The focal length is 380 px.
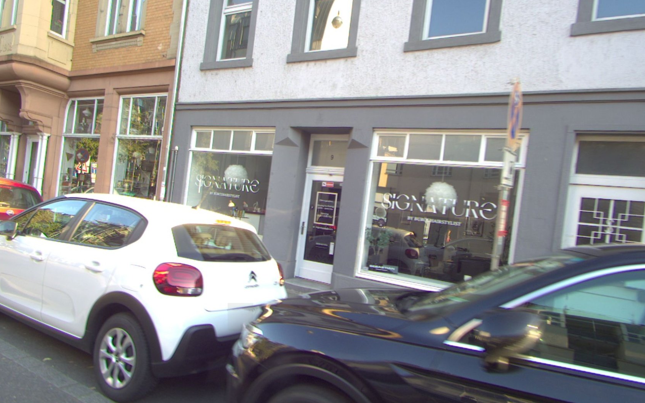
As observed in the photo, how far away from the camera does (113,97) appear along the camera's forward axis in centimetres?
1008

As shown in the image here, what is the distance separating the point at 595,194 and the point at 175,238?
215 inches

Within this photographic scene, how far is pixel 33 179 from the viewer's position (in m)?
12.1

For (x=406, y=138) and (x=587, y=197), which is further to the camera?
(x=406, y=138)

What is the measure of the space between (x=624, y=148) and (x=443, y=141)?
233cm

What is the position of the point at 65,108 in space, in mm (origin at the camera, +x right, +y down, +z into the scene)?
(-7680, -2685, 11254)

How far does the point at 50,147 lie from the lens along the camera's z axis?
36.1 ft

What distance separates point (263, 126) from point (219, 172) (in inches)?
106

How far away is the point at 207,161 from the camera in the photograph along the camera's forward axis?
373 inches

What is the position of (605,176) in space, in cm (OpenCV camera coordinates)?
(383, -32, 525)

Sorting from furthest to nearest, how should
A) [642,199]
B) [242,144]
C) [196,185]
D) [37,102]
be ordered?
1. [37,102]
2. [196,185]
3. [242,144]
4. [642,199]

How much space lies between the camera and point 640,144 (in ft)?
16.8

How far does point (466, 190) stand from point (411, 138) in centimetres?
517

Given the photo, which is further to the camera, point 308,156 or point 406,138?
point 308,156

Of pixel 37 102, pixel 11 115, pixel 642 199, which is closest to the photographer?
pixel 642 199

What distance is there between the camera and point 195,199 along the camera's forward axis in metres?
9.03

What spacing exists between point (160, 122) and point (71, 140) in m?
3.93

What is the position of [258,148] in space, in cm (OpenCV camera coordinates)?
(-136, -107, 798)

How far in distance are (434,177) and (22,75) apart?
11.6m

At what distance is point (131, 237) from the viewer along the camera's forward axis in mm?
2988

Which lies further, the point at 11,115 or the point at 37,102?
the point at 11,115

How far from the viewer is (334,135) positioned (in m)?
7.55

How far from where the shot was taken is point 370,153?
664 centimetres
